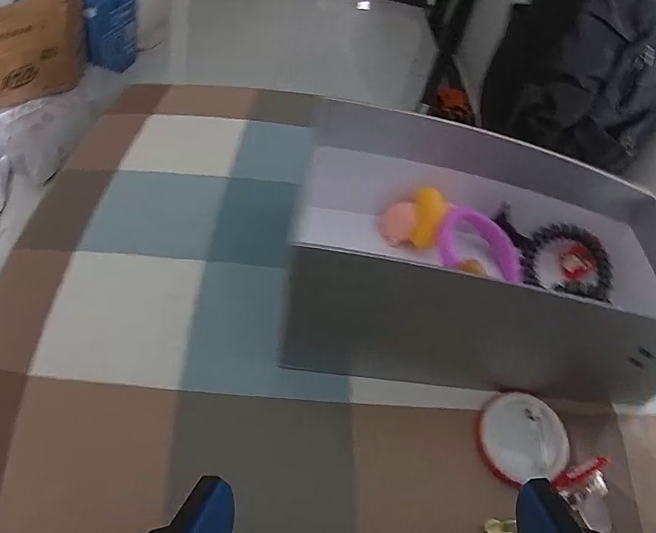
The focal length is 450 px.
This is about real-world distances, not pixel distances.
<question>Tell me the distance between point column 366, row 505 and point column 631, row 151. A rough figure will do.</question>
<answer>50 cm</answer>
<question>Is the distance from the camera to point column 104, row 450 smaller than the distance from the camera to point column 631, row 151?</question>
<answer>Yes</answer>
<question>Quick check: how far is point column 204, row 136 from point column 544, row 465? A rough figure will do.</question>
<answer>25 cm</answer>
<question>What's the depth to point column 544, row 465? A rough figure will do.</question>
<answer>15 cm</answer>
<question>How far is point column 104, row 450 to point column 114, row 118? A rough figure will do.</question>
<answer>22 cm</answer>
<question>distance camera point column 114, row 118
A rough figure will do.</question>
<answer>27 cm</answer>
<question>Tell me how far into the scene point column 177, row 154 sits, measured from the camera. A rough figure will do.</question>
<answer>25 cm</answer>
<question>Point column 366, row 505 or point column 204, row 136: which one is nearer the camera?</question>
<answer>Point column 366, row 505</answer>
